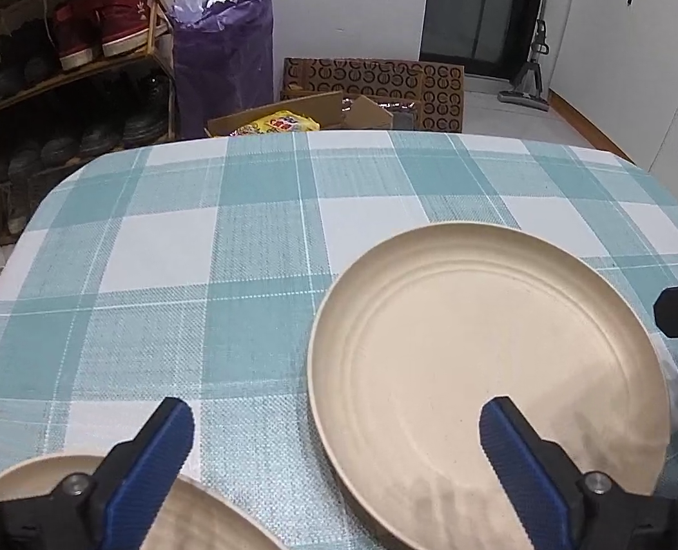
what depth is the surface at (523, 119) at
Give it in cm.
154.1 centimeters from the camera.

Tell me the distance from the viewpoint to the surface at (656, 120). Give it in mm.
The camera is 1035 millimeters from the surface at (656, 120).

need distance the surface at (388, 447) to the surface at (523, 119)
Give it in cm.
Estimated: 177.1 centimeters.

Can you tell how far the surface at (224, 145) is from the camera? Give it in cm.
34.2 centimeters or so.

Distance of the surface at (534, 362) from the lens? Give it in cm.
Depth: 19.6 centimeters.

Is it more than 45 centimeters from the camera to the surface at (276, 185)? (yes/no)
No

